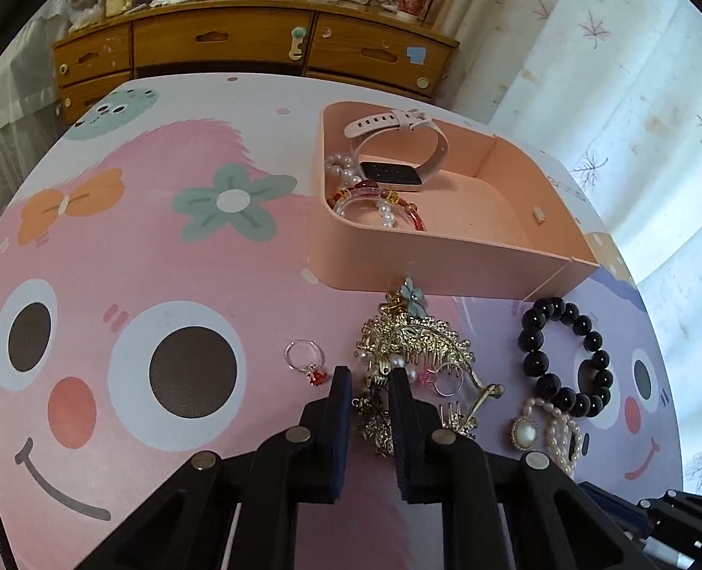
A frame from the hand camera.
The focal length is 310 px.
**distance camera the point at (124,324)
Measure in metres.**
0.119 metres.

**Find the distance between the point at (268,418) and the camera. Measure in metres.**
0.115 metres.

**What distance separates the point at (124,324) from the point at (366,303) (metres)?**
0.124 metres.

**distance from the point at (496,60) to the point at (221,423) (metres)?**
0.696 metres.

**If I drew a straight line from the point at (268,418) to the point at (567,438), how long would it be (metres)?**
0.170 metres.

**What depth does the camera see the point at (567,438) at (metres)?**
0.134 metres.

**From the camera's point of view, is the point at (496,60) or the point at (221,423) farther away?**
The point at (496,60).

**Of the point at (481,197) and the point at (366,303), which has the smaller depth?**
The point at (366,303).

